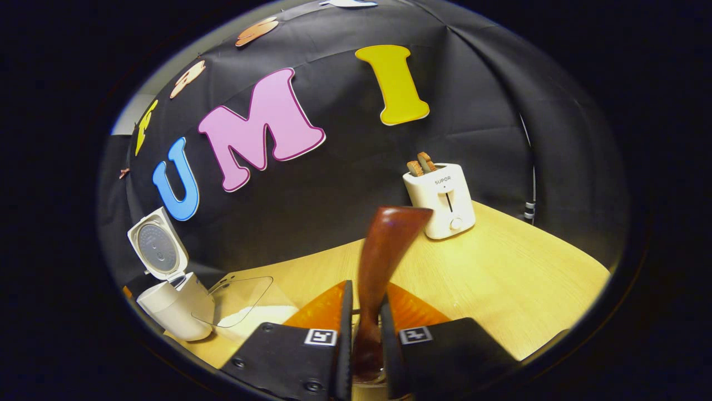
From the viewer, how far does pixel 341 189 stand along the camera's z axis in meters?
0.506

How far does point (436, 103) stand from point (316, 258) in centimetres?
66.6

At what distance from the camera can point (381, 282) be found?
0.290 feet

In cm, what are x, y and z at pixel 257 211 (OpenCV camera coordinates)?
(-32.3, 2.5, 50.3)

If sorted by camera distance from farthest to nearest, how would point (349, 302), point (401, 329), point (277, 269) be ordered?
point (277, 269) → point (349, 302) → point (401, 329)

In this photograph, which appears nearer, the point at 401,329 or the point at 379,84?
the point at 401,329

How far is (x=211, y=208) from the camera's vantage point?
1.524 feet

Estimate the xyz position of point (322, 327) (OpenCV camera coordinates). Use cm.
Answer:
(-2.0, 7.6, 7.3)

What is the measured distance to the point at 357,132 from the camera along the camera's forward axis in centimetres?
43.7

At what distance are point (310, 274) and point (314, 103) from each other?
1.737 ft

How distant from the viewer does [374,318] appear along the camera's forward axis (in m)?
0.093

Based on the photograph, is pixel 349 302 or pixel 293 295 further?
pixel 293 295

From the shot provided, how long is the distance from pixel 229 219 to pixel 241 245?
5.05 inches

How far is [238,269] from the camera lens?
1.979 ft

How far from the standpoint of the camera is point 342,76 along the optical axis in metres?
0.358

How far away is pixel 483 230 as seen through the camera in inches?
13.33

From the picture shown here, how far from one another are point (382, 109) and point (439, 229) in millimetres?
378

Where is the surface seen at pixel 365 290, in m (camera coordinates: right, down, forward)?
(0.004, 0.055, 0.090)

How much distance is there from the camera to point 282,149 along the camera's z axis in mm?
425

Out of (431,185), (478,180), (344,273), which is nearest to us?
(431,185)

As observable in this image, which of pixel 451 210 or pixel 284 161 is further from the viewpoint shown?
pixel 284 161

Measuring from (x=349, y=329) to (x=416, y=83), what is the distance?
22.90 inches

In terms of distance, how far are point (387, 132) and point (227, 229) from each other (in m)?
0.648
